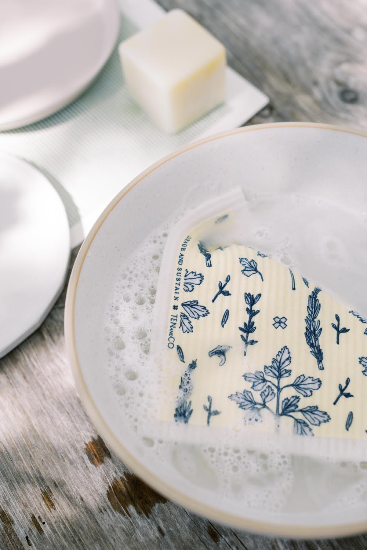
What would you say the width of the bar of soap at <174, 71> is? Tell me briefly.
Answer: Something like 2.5 in.
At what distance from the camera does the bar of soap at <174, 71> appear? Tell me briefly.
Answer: The depth is 19.7 in.
